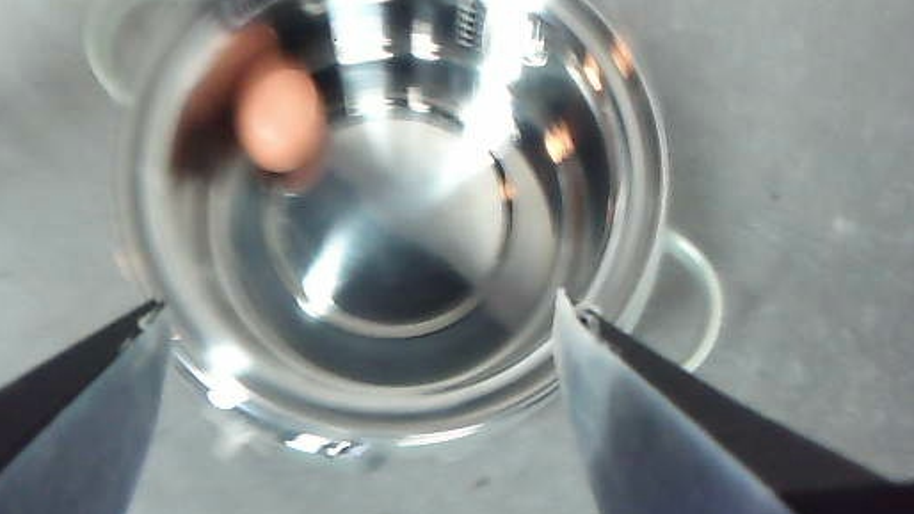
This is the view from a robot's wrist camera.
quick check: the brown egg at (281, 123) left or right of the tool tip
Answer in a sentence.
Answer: Compared with the jaws, the brown egg at (281, 123) is off to the left.
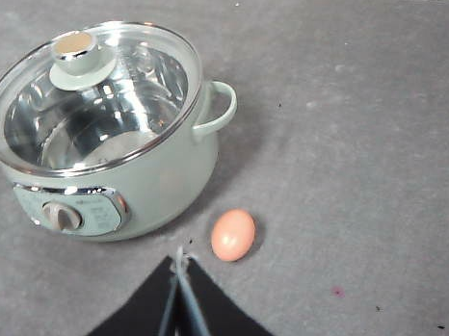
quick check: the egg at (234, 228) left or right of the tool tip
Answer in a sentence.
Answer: Compared with the jaws, the egg at (234, 228) is off to the right.
